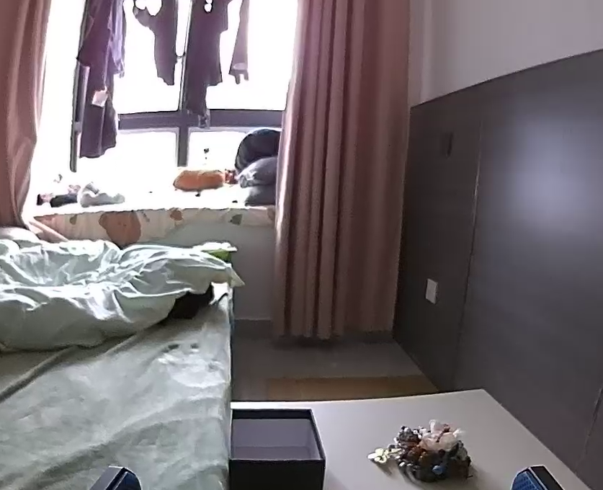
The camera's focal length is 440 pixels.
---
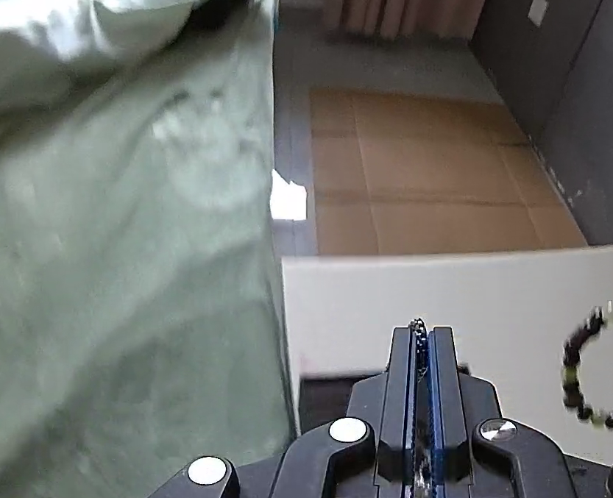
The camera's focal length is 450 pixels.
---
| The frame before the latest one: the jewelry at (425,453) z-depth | 47 cm. |
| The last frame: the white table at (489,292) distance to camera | 36 cm. |
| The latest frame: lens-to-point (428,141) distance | 120 cm. |
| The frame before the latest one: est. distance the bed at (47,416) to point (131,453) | 18 cm. |
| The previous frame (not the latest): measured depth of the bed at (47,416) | 55 cm. |
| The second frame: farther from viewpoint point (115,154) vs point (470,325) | Point (115,154). |
